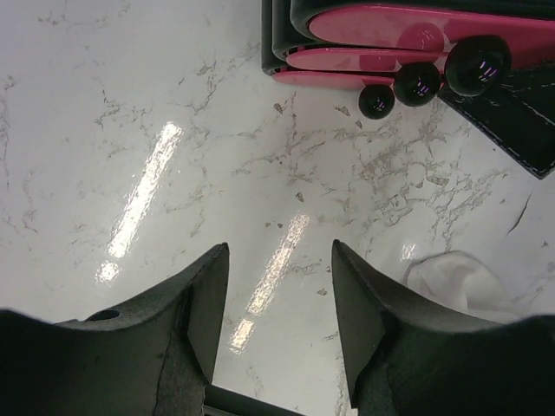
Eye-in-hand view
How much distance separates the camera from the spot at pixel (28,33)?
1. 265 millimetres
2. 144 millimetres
1
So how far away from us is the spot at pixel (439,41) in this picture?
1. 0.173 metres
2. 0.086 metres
1
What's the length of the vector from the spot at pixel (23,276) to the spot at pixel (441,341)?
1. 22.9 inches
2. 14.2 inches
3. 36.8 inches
2
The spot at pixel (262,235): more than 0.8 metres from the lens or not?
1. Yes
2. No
2
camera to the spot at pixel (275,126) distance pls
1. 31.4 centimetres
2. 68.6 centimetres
1
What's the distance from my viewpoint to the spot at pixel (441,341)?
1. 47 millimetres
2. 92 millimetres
1
